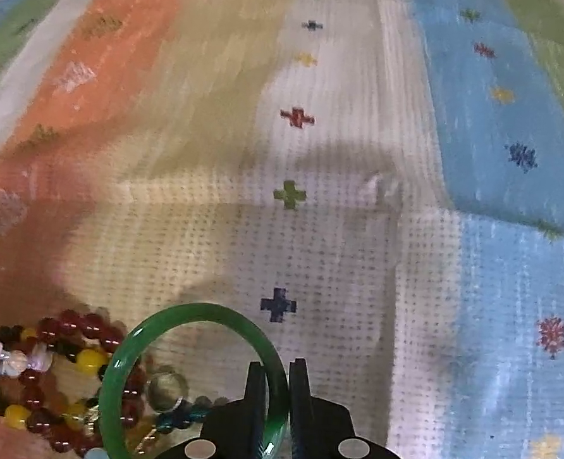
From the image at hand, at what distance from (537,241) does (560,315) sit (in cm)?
4.1

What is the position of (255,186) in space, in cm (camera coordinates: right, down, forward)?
(-1.4, -2.2, 20.1)

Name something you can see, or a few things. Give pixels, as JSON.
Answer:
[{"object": "green jade bangle", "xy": [133, 369]}]

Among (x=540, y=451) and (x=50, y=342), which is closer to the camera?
(x=540, y=451)

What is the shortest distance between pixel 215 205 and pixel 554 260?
0.605 feet

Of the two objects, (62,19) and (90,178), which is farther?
(62,19)

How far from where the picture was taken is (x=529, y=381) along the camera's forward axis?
14.7 cm

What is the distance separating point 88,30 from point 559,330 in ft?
1.418

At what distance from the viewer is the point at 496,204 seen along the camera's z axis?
7.57 inches

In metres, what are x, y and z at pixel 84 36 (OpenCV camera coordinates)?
(-0.183, -0.189, 0.302)

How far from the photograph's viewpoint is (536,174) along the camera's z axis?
0.203m

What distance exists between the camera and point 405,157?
0.687ft

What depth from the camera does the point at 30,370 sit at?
0.159 m

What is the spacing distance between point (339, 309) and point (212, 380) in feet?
0.213

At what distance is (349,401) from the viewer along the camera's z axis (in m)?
0.150

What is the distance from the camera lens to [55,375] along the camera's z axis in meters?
0.165

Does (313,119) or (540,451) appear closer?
(540,451)

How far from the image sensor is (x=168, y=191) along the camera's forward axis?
0.672 ft
